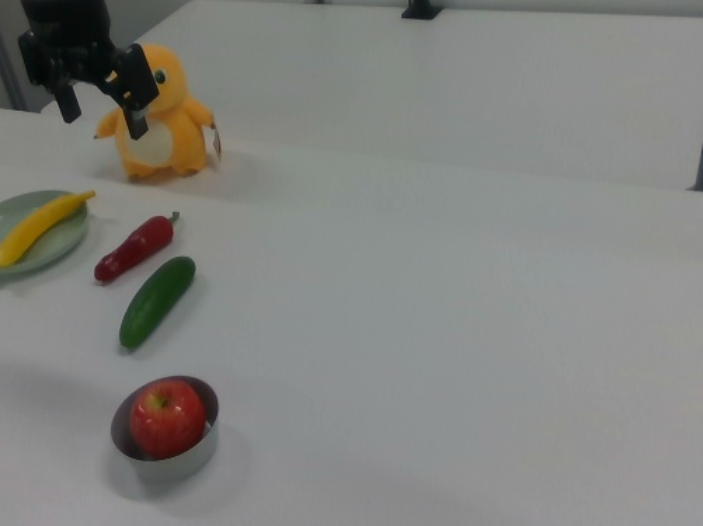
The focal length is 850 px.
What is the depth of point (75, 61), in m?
0.844
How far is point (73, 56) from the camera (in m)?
0.841
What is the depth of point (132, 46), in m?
0.818
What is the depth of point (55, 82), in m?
0.872
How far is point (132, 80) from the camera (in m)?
0.818
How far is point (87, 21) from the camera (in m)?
0.798
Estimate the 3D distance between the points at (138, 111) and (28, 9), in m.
0.143
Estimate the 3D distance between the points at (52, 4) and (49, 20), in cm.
1.4
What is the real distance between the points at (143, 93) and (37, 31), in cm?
11.4
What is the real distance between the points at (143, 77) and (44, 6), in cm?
11.3
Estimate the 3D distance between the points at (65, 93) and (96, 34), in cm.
11.7
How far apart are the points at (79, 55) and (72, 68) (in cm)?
2.3
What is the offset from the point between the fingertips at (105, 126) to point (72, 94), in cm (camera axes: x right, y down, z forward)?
-3.8, -3.5, 0.7
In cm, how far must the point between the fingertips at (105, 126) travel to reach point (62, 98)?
5.4
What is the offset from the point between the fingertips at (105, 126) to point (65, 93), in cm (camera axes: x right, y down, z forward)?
-4.3, -3.6, -0.2
